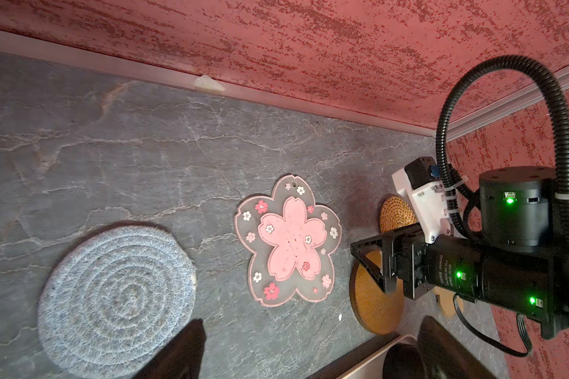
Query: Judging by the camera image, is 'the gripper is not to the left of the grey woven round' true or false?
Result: true
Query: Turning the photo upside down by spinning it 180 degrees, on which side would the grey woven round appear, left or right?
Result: right
